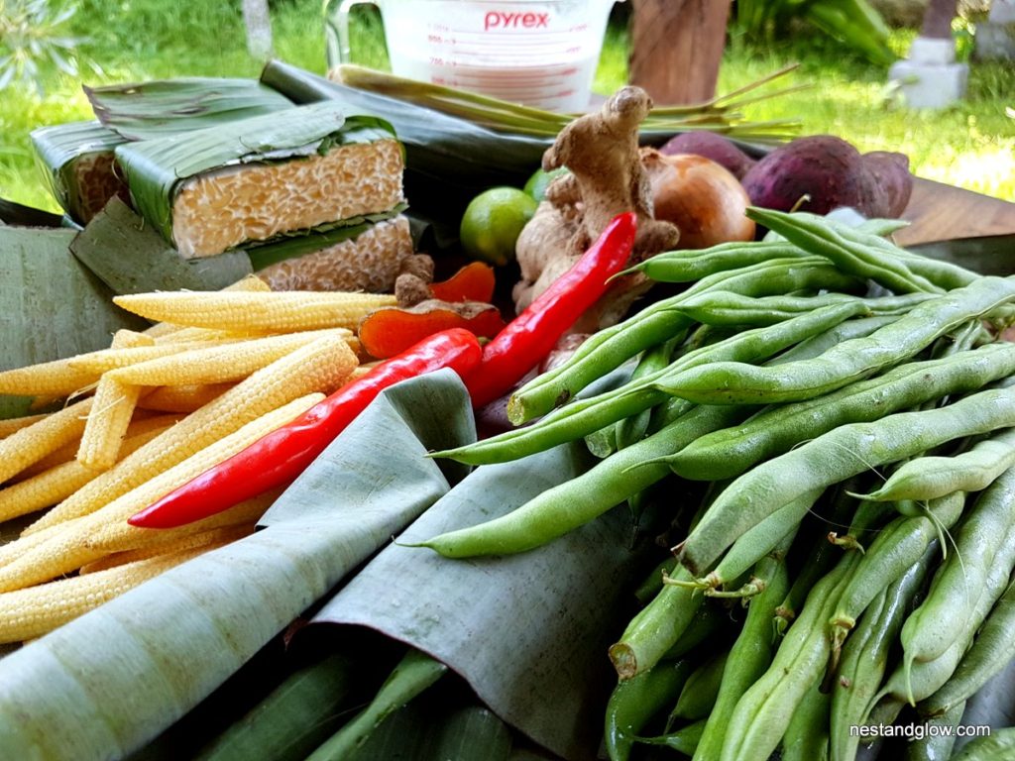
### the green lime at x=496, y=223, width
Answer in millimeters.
approximately 31mm

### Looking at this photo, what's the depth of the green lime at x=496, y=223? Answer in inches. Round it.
approximately 20in

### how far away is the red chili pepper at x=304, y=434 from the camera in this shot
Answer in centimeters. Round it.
approximately 36cm

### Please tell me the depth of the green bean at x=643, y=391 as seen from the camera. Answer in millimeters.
approximately 328mm

